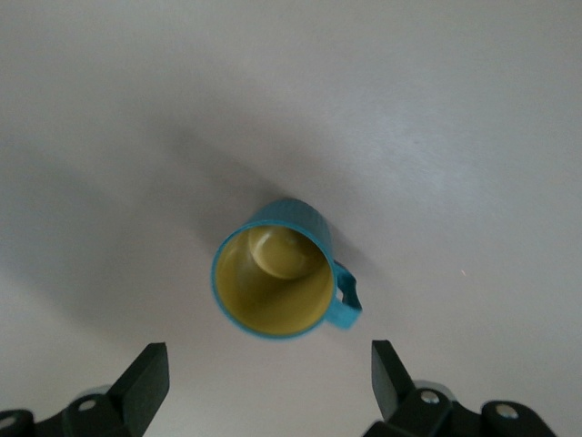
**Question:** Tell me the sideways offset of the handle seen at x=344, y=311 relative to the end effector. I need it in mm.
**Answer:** 48 mm right, more or less.

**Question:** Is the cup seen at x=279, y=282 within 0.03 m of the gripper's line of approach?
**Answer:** yep

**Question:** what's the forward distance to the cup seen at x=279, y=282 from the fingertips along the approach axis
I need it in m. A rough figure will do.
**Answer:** About 0.15 m, forward only.

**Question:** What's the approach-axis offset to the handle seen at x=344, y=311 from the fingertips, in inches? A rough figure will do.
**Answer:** Roughly 3 in.

